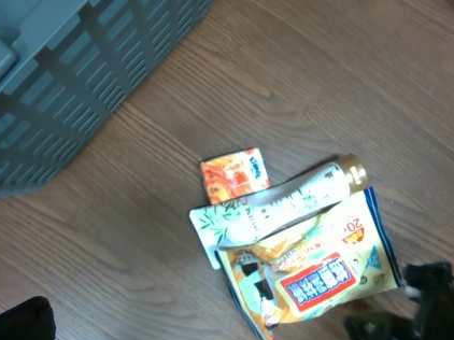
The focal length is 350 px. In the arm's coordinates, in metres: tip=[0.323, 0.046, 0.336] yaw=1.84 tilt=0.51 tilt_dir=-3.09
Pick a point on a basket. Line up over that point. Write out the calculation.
Basket: pixel (14, 71)
Going straight down, the gripper lands at: (200, 232)
Offset right in the picture ≈ -0.110 m
Offset up in the picture ≈ 0.105 m
Picture right, in the arm's axes = (cos(yaw), sin(yaw)) = (cos(1.84), sin(1.84)) = (-0.266, 0.964)
Picture up, in the arm's axes = (-sin(yaw), cos(yaw)) = (-0.964, -0.266)
Move = offset right · picture right + offset up · picture up = -0.110 · (-0.266, 0.964) + 0.105 · (-0.964, -0.266) = (-0.072, -0.134) m
Goal = tip + move = (0.323, 0.046) + (-0.072, -0.134) = (0.251, -0.088) m
Length of the move = √((-0.072)² + (-0.134)²) = 0.152 m
Lined up to begin with (within 0.02 m)? 0.152 ≥ 0.02, so no
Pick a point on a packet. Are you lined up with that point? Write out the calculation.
Packet: pixel (235, 172)
Going straight down, the gripper lands at: (200, 232)
Offset right in the picture ≈ 0.041 m
Offset up in the picture ≈ 0.072 m
Picture right, in the arm's axes = (cos(yaw), sin(yaw)) = (cos(1.84), sin(1.84)) = (-0.266, 0.964)
Picture up, in the arm's axes = (-sin(yaw), cos(yaw)) = (-0.964, -0.266)
Move = offset right · picture right + offset up · picture up = 0.041 · (-0.266, 0.964) + 0.072 · (-0.964, -0.266) = (-0.080, 0.020) m
Goal = tip + move = (0.323, 0.046) + (-0.080, 0.020) = (0.243, 0.066) m
Length of the move = √((-0.080)² + 0.020²) = 0.082 m
Lined up (within 0.02 m)? 0.082 ≥ 0.02, so no
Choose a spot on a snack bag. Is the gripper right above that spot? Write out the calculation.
Snack bag: pixel (321, 265)
Going straight down, the gripper lands at: (200, 232)
Offset right in the picture ≈ 0.144 m
Offset up in the picture ≈ -0.038 m
Picture right, in the arm's axes = (cos(yaw), sin(yaw)) = (cos(1.84), sin(1.84)) = (-0.266, 0.964)
Picture up, in the arm's axes = (-sin(yaw), cos(yaw)) = (-0.964, -0.266)
Move = offset right · picture right + offset up · picture up = 0.144 · (-0.266, 0.964) + (-0.038) · (-0.964, -0.266) = (-0.002, 0.149) m
Goal = tip + move = (0.323, 0.046) + (-0.002, 0.149) = (0.321, 0.195) m
Length of the move = √((-0.002)² + 0.149²) = 0.149 m
Lined up (within 0.02 m)? 0.149 ≥ 0.02, so no
